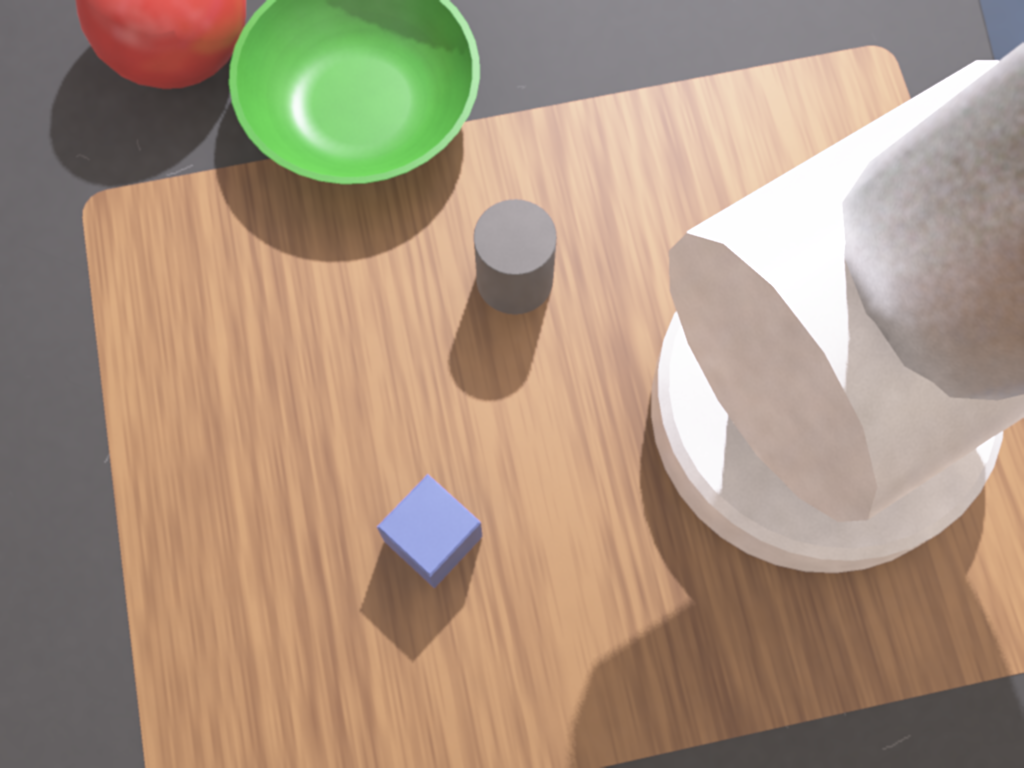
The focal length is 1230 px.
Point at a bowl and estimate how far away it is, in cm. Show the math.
Position in the image: (354, 84)
Edges: (231, 92), (476, 92)
Apparent span = 476 - 231 = 245 px
True span ~ 10.7 cm
Depth = focal length * true span / apparent span = 1230 * 10.7 / 245 = 53.7 cm
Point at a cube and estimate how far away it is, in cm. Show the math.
Position in the image: (430, 530)
Edges: (401, 502), (461, 558)
Apparent span = sqrt((461 - 401)**2 + (558 - 502)**2) = 82 px
True span ~ 3.2 cm
Depth = focal length * true span / apparent span = 1230 * 3.2 / 82 = 48.0 cm
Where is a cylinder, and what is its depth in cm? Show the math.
Position in the image: (515, 256)
Edges: (475, 256), (554, 256)
Apparent span = 554 - 475 = 79 px
True span ~ 3.2 cm
Depth = focal length * true span / apparent span = 1230 * 3.2 / 79 = 49.8 cm
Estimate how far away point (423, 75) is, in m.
0.56
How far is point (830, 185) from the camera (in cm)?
35.9
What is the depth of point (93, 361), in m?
0.53
